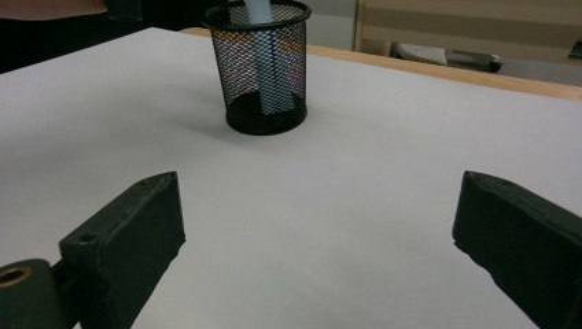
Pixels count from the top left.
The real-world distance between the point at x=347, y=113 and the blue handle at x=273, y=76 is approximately 4 inches.
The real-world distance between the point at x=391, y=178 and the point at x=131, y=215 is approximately 8 inches.
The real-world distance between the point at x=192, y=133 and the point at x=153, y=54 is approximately 10 inches.
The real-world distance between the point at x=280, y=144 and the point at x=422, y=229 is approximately 5 inches.
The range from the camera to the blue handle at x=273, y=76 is 10 inches.
